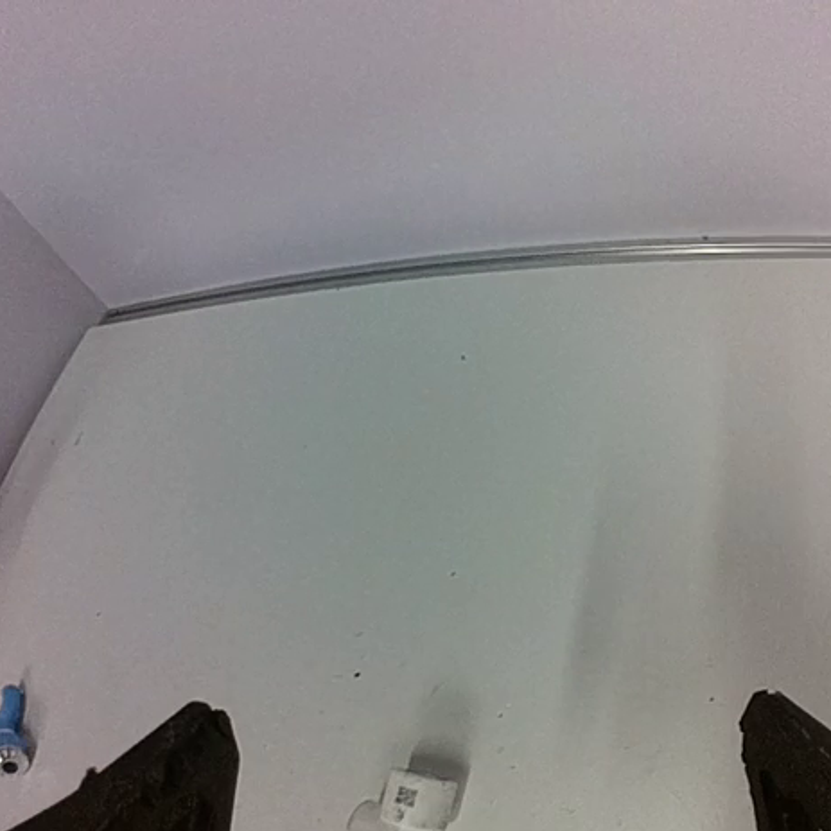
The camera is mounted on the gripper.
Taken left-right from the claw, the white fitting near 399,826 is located 0.046 m to the left.
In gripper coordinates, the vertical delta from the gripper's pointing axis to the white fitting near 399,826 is 0.219 m down.
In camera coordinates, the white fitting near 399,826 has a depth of 0.276 m.
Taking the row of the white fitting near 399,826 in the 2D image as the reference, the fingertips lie above it.
